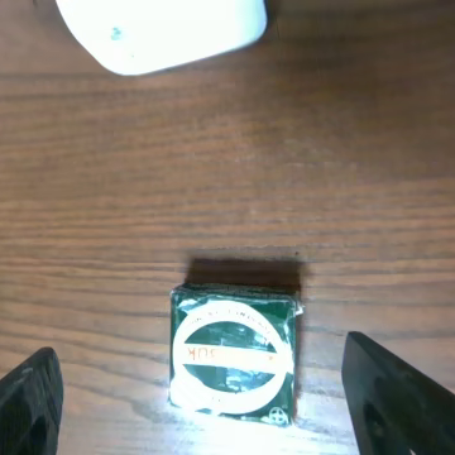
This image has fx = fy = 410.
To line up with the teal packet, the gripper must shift right.
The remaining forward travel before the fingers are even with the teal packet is 8.2cm.
